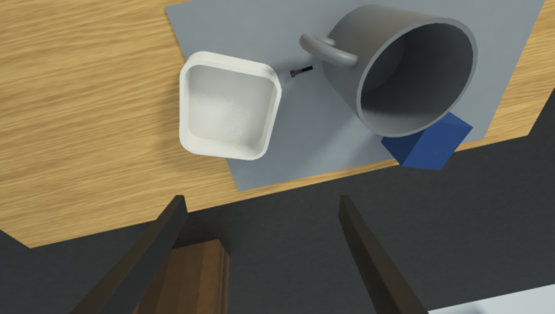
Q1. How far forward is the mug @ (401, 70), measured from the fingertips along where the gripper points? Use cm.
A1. Roughly 14 centimetres.

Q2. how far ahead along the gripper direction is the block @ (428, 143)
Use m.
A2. Roughly 0.12 metres.

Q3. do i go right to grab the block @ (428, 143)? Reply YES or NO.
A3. YES.

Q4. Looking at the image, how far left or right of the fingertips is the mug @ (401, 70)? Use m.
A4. 0.13 metres to the right.

